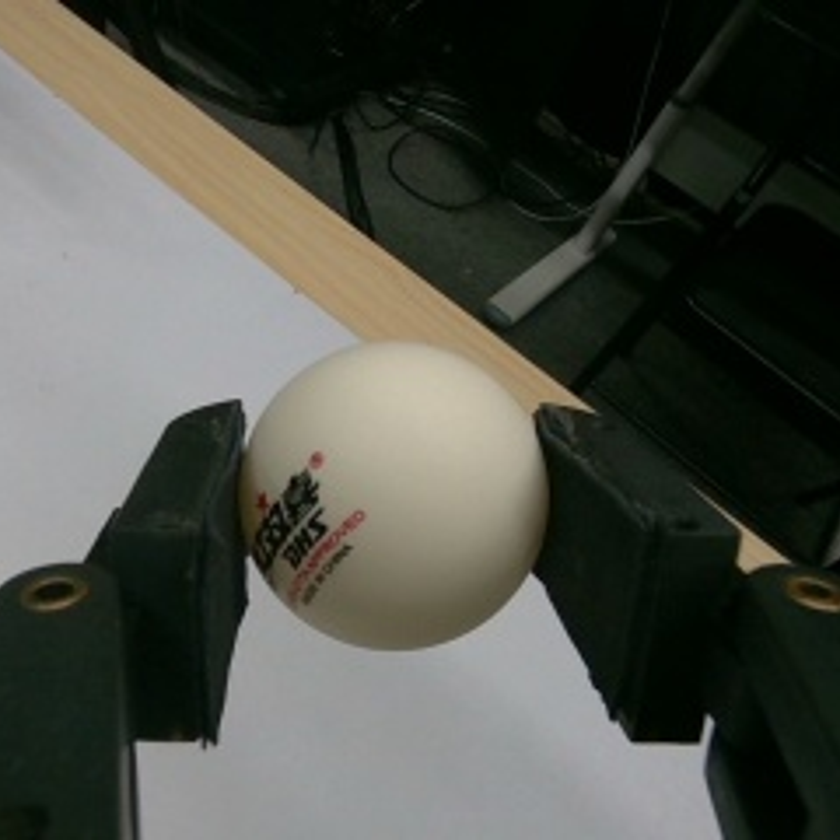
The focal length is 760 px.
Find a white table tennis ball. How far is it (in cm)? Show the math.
Location: (393, 467)
Opposite edges: (395, 344), (395, 649)
Apparent span = 649 − 344 = 305 px
True span ≈ 3.6 cm
Depth = focal length × true span ÷ apparent span = 760 × 3.6 ÷ 305 = 9.0 cm
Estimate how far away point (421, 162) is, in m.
1.725
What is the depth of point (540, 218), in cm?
171.2
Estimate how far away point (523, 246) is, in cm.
163.3
